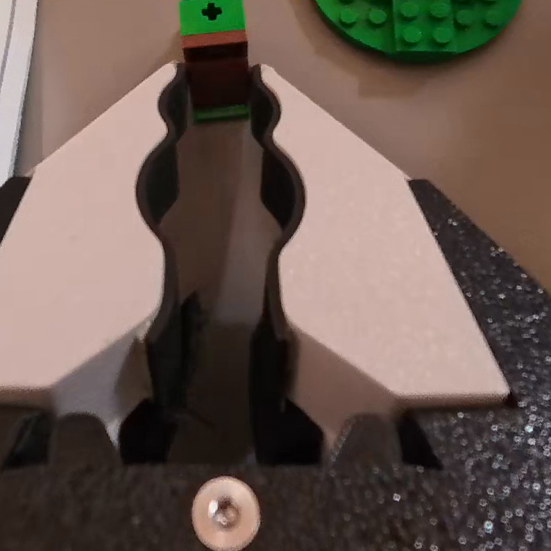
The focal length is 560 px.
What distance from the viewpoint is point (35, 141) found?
0.146 metres

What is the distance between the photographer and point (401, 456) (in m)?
0.066

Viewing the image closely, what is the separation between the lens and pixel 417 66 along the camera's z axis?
153 mm

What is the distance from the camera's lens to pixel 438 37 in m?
0.143

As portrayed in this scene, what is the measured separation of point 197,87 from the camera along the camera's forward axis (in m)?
0.137

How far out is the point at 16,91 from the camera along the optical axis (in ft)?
0.466

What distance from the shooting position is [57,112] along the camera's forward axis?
147 millimetres
